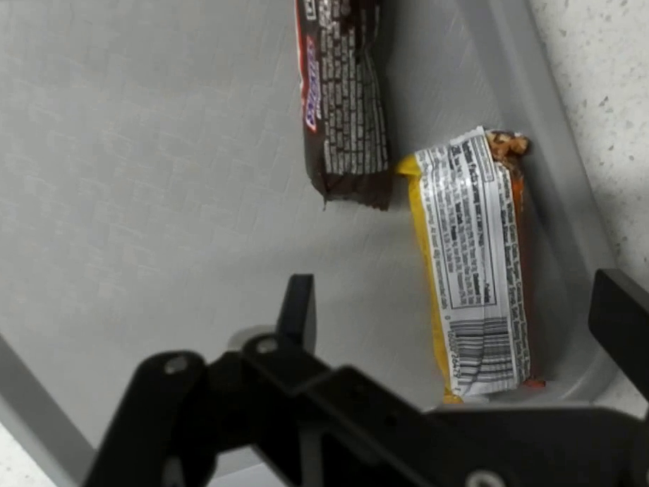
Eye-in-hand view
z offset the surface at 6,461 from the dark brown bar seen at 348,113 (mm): 139
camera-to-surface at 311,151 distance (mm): 194
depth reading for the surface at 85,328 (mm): 267
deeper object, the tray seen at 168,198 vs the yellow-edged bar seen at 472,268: tray
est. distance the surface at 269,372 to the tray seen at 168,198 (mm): 149
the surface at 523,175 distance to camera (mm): 206
